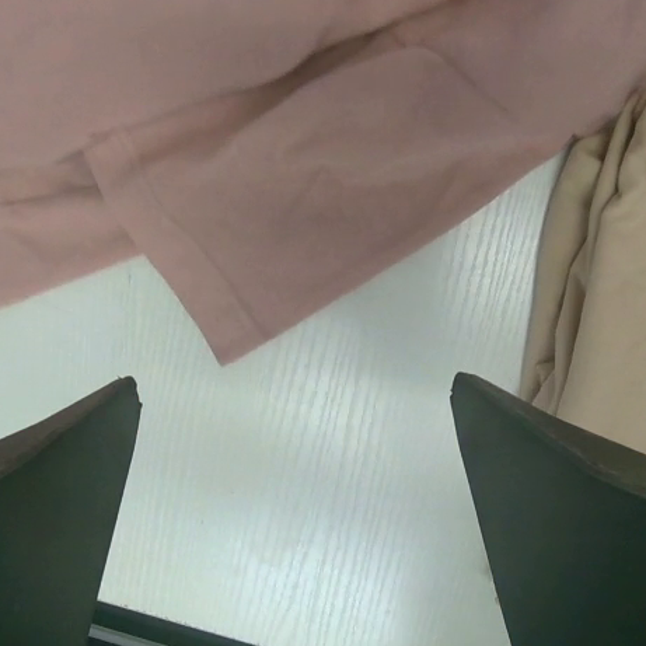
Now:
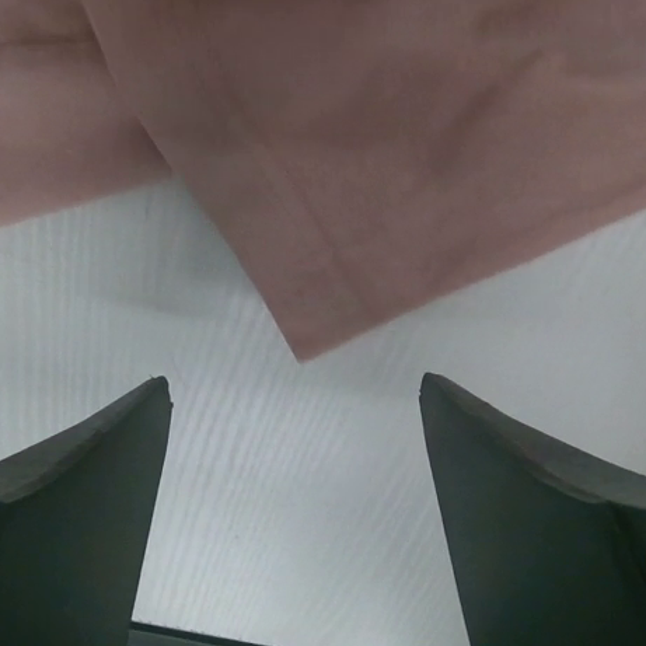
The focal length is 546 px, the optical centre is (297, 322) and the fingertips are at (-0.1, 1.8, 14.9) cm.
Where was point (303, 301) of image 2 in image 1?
[220, 325]
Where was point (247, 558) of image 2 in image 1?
[212, 543]
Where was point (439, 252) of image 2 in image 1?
[297, 288]
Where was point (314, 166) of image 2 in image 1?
[216, 242]
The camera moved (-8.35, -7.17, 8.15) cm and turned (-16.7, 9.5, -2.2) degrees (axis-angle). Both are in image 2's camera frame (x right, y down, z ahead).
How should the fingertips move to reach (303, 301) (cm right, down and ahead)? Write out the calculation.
In image 1: (220, 325)
Lens distortion: small
With the camera's turn undone = (220, 325) rotated by (16.7, -9.5, 2.2) degrees = (121, 153)
Shift in x = 121 - 303 = -182 px
Pixels from centre = 121 - 297 = -176 px
Depth = (focal length * move right - pixels from centre * move ahead) / shift = (546 * (-8.35) - (-176) * 8.15) / (-182) = (-4559.1 - (-1434.4)) / (-182) = -3124.7 / (-182) = 17.2 cm
Right of the camera = (x - centre x) * depth / focal length = (303 - 297) * 17.2 / 546 = 0.2 cm
Down from the camera = (y - centre y) * depth / focal length = (301 - 322) * 17.2 / 546 = -0.7 cm
From the fingertips = (right, down, depth) - fingertips = (0.2, -0.7, 17.2) - (-0.1, 1.8, 14.9) = (0.3, -2.5, 2.3) cm
Between the fingers? no
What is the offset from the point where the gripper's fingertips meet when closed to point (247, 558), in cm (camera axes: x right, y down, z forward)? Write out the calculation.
In image 1: (212, 543)
Lens distortion: small
With the camera's turn undone = (212, 543) rotated by (16.7, -9.5, 2.2) degrees = (120, 373)
Shift in y = 373 - 558 = -185 px
Pixels from centre = 373 - 322 = 51 px
Depth = (focal length * move down - pixels from centre * move ahead) / shift = (546 * (-7.17) - 51 * 8.15) / (-185) = (-3914.82 - 415.65) / (-185) = -4330.47 / (-185) = 23.4 cm
Right of the camera = (x - centre x) * depth / focal length = (247 - 297) * 23.4 / 546 = -2.1 cm
Down from the camera = (y - centre y) * depth / focal length = (558 - 322) * 23.4 / 546 = 10.1 cm
From the fingertips = (right, down, depth) - fingertips = (-2.1, 10.1, 23.4) - (-0.1, 1.8, 14.9) = (-2.0, 8.3, 8.5) cm
Between the fingers? no
